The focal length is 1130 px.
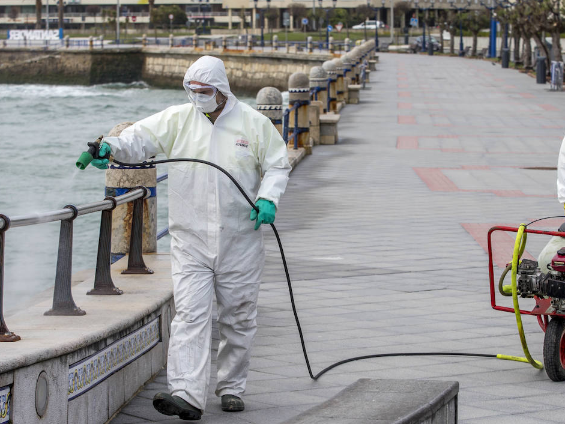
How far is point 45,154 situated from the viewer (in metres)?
42.8

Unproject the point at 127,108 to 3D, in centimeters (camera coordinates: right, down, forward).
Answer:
(-918, -614, 6714)

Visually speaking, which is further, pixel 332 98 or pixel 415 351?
pixel 332 98

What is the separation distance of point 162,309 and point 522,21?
4200 cm

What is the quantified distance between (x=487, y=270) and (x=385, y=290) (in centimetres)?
130

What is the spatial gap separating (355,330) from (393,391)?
3.45 m

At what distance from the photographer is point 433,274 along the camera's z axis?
9.22 metres

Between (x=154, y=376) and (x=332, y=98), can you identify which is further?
(x=332, y=98)

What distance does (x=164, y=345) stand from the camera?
20.6ft

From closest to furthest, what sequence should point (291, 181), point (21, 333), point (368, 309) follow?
point (21, 333)
point (368, 309)
point (291, 181)

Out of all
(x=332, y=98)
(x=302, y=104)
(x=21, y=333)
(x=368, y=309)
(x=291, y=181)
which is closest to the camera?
(x=21, y=333)

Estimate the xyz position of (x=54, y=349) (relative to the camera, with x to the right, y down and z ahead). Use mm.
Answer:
(-888, 535, 4444)

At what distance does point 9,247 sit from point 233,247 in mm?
19707

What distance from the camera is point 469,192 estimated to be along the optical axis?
47.3 ft

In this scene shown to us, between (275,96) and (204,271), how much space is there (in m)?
10.8

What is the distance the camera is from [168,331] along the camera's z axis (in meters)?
6.35

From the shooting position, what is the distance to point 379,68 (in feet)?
177

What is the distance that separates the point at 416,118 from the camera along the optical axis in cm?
2620

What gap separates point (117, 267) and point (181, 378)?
170cm

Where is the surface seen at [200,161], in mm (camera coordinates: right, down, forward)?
(-376, -232, 5175)

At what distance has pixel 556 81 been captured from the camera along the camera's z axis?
36220 millimetres

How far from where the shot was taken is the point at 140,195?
6.39 meters

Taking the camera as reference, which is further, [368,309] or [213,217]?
[368,309]
